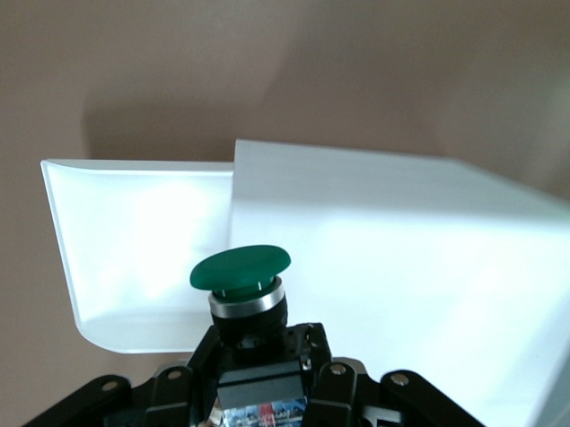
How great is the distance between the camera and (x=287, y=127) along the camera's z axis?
515 mm

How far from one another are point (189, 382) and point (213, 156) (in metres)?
0.436

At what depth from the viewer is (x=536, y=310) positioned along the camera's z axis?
1.074 ft

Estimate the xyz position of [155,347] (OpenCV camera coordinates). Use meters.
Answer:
(-0.189, 0.197, 0.507)

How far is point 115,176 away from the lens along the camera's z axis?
1.425 feet

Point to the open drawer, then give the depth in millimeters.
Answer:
[133,240], 475 millimeters

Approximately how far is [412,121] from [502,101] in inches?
5.81

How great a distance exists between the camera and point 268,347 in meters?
0.124

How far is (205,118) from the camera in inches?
19.50

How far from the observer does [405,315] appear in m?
0.319

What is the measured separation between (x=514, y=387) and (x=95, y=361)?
2.140 feet

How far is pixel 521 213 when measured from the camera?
29.8cm

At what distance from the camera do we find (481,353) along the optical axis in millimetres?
348

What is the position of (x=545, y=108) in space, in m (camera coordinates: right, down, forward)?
(0.419, -0.168, 0.551)

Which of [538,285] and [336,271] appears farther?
[538,285]

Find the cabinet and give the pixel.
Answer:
[384, 258]

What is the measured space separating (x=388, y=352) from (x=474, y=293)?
100 millimetres

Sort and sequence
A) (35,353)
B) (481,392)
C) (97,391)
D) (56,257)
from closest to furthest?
(97,391)
(481,392)
(56,257)
(35,353)

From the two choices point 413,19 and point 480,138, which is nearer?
point 413,19
